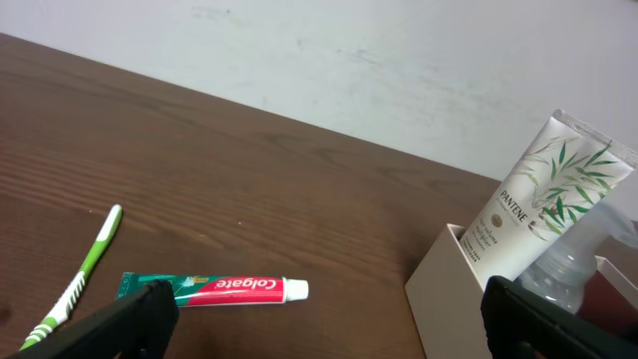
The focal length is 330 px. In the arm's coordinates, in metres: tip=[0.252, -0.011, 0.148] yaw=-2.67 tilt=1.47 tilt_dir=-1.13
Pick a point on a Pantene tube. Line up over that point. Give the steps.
Pantene tube: at (572, 165)
Where the gripper would land: below the image
Gap right in the image ≈ 0.164 m
Gap up in the image ≈ 0.121 m
Image right, in the arm's axes = (cos(yaw), sin(yaw)) = (cos(-2.67), sin(-2.67)) = (-0.891, -0.454)
Image up, in the arm's axes = (-sin(yaw), cos(yaw)) = (0.454, -0.891)
Move = gap right · image right + gap up · image up = 0.164 · (-0.891, -0.454) + 0.121 · (0.454, -0.891) = (-0.091, -0.182) m
Goal = tip + move = (0.252, -0.011) + (-0.091, -0.182) = (0.161, -0.193) m
Length of the move = √((-0.091)² + (-0.182)²) = 0.203 m
Lined up already (within 0.02 m)? 0.203 ≥ 0.02, so no
